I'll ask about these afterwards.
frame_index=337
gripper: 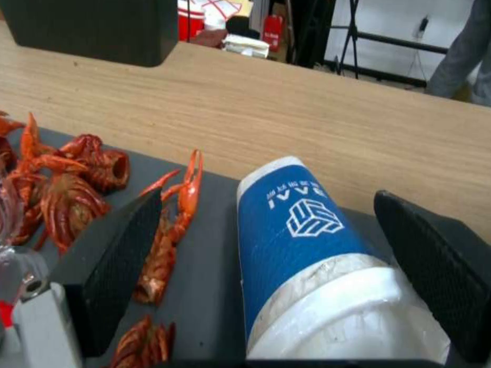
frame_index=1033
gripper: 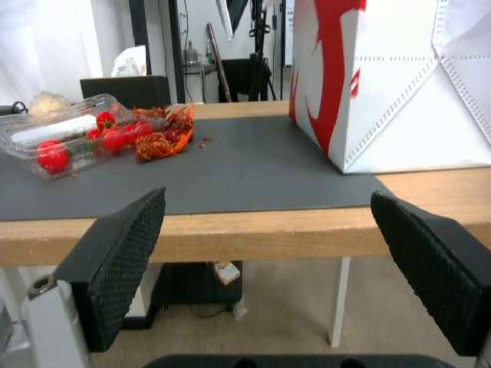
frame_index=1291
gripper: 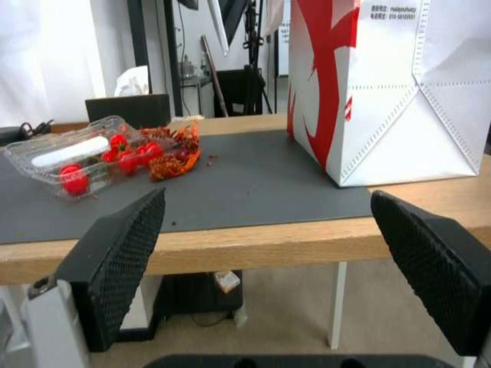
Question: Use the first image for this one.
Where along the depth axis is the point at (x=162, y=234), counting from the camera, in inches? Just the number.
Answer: 6.7

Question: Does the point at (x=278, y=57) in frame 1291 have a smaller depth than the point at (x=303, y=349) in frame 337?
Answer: No.

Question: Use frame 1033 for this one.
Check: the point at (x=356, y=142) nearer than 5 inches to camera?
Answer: No.

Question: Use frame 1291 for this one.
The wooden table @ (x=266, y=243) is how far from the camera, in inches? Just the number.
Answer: 9.4

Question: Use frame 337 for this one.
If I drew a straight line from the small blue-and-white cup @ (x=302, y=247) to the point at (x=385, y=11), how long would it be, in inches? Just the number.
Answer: 99.5

